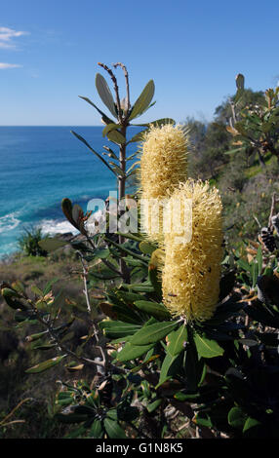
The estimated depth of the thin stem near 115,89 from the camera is 0.377 metres.
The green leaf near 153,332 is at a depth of 0.322 metres.
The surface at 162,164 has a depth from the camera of 0.382 metres.
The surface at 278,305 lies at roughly 0.386 metres from the camera.
